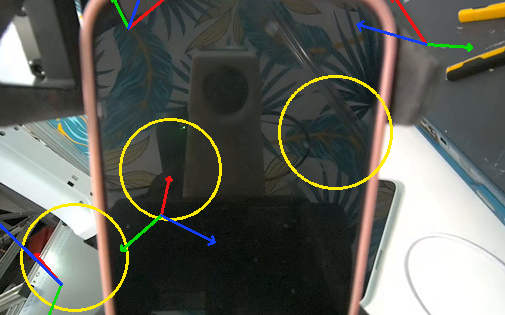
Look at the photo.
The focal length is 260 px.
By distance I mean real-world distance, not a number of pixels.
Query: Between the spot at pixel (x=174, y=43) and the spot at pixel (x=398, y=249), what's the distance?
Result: 31.9 cm.
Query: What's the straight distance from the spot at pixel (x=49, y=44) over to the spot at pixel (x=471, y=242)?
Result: 35.6 cm.
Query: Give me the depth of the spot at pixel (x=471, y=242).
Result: 27.2 cm.
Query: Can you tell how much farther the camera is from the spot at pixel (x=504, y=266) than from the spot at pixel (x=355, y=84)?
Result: 18.3 cm.
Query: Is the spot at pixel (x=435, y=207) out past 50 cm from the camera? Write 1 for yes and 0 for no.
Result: 0
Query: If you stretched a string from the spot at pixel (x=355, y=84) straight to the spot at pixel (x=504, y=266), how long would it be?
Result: 28.6 cm.
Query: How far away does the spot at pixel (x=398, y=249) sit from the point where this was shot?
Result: 29.9 cm.
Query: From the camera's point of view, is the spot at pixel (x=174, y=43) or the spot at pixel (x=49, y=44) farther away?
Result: The spot at pixel (x=49, y=44).
